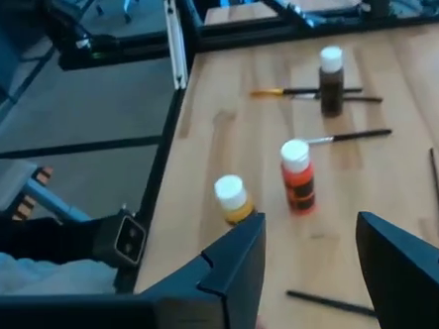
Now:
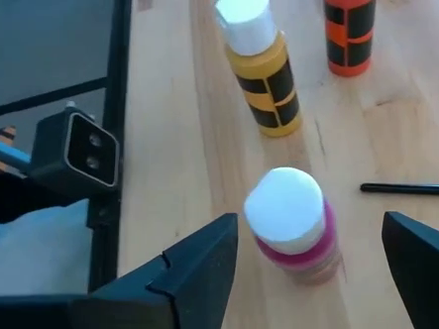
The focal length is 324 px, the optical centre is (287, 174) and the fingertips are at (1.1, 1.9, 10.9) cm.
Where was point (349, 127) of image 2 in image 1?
[290, 250]
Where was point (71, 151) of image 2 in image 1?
[119, 240]
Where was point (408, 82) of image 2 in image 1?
[334, 227]
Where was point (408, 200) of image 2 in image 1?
[313, 306]
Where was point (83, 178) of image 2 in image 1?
[121, 258]
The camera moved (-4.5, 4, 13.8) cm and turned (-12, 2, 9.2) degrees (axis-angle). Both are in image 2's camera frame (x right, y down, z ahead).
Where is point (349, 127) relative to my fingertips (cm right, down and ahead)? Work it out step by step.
Same point in image 1: (290, 250)
Lens distortion: small
With the camera's turn undone = (290, 250) rotated by (12, -2, -9.2) degrees = (285, 181)
Disparity in x = 285 - 349 = -64 px
Pixels from centre = 285 - 287 = -2 px
Depth = (focal length × move right - pixels from centre × move ahead) / disparity = (324 × (-4.5) - (-2) × 13.8) / (-64) = (-1458 - (-27.6)) / (-64) = -1430.4 / (-64) = 22.4 cm
Right of the camera = (x - centre x) × depth / focal length = (349 - 287) × 22.4 / 324 = 4.3 cm
Down from the camera = (y - centre y) × depth / focal length = (127 - 174) × 22.4 / 324 = -3.2 cm
From the fingertips = (right, down, depth) - fingertips = (4.3, -3.2, 22.4) - (1.1, 1.9, 10.9) = (3.2, -5.1, 11.5) cm
Between the fingers? no
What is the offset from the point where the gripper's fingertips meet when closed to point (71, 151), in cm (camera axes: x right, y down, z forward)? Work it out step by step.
Same point in image 1: (119, 240)
Lens distortion: small
With the camera's turn undone = (119, 240) rotated by (12, -2, -9.2) degrees = (117, 199)
Disparity in y = 199 - 151 = 48 px
Pixels from centre = 199 - 174 = 25 px
Depth = (focal length × move down - pixels from centre × move ahead) / disparity = (324 × 4 - 25 × 13.8) / 48 = (1296 - 345) / 48 = 951 / 48 = 19.8 cm
Right of the camera = (x - centre x) × depth / focal length = (71 - 287) × 19.8 / 324 = -13.2 cm
Down from the camera = (y - centre y) × depth / focal length = (151 - 174) × 19.8 / 324 = -1.4 cm
From the fingertips = (right, down, depth) - fingertips = (-13.2, -1.4, 19.8) - (1.1, 1.9, 10.9) = (-14.3, -3.3, 8.9) cm
Between the fingers? no
